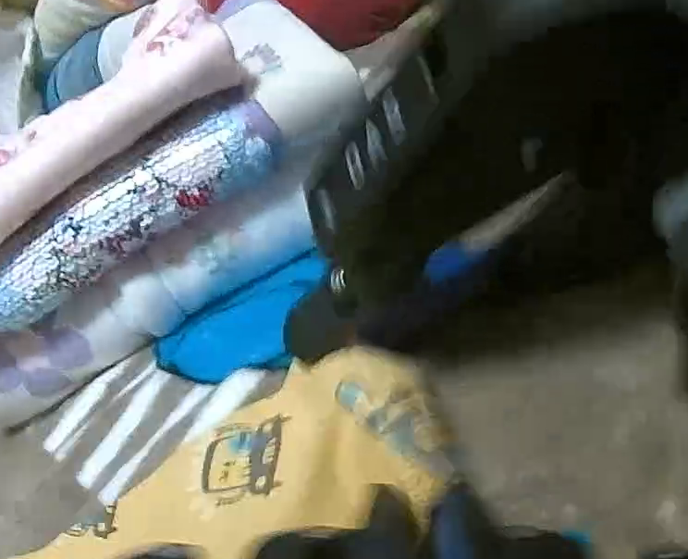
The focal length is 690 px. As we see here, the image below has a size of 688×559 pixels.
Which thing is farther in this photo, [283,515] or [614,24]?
[283,515]

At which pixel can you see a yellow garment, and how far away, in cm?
(276, 476), 18.5 cm

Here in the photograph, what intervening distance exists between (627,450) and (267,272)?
0.176m

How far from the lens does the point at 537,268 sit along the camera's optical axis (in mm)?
194

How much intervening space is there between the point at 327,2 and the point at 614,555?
0.446 meters

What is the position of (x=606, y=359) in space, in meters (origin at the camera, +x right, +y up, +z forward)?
(0.066, -0.020, 0.165)

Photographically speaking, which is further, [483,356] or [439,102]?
[483,356]

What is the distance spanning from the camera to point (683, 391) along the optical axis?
14.6cm

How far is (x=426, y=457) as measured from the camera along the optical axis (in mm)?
159

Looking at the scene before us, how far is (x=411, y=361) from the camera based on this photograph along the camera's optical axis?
19.9 centimetres

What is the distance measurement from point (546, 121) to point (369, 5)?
0.411m

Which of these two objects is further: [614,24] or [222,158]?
[222,158]

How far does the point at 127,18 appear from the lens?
63.2cm

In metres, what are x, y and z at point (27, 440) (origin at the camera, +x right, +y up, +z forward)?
(-0.147, -0.069, 0.287)

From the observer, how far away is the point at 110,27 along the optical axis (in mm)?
655

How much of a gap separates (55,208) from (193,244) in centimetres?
5.6

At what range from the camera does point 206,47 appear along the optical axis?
22.5 centimetres

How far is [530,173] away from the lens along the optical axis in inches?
5.03
